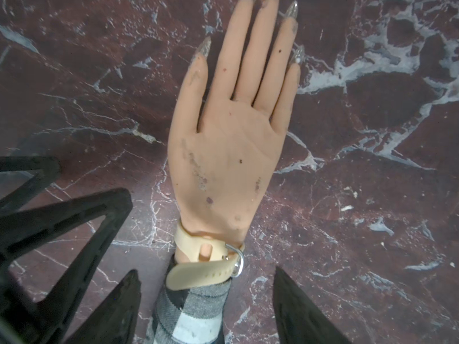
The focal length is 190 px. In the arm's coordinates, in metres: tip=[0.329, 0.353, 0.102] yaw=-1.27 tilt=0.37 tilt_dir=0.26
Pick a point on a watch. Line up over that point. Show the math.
Watch: pixel (202, 275)
Spot straight below the gripper: (205, 241)
Offset right in the picture ≈ -0.002 m
Offset up in the picture ≈ -0.018 m
Picture right, in the arm's axes = (cos(yaw), sin(yaw)) = (cos(-1.27), sin(-1.27)) = (0.296, -0.955)
Picture up, in the arm's axes = (-sin(yaw), cos(yaw)) = (0.955, 0.296)
Move = offset right × picture right + offset up × picture up = -0.002 × (0.296, -0.955) + (-0.018) × (0.955, 0.296) = (-0.018, -0.003) m
Goal = tip + move = (0.329, 0.353) + (-0.018, -0.003) = (0.311, 0.350) m
Distance to move = √((-0.018)² + (-0.003)²) = 0.018 m
Lined up before moving (within 0.02 m)? 0.018 < 0.02, so yes
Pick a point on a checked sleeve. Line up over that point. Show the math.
Checked sleeve: pixel (191, 315)
Spot straight below the gripper: (205, 241)
Offset right in the picture ≈ -0.010 m
Offset up in the picture ≈ -0.053 m
Picture right, in the arm's axes = (cos(yaw), sin(yaw)) = (cos(-1.27), sin(-1.27)) = (0.296, -0.955)
Picture up, in the arm's axes = (-sin(yaw), cos(yaw)) = (0.955, 0.296)
Move = offset right × picture right + offset up × picture up = -0.010 × (0.296, -0.955) + (-0.053) × (0.955, 0.296) = (-0.054, -0.006) m
Goal = tip + move = (0.329, 0.353) + (-0.054, -0.006) = (0.275, 0.347) m
Distance to move = √((-0.054)² + (-0.006)²) = 0.054 m
Lined up before moving (within 0.02 m)? 0.054 ≥ 0.02, so no
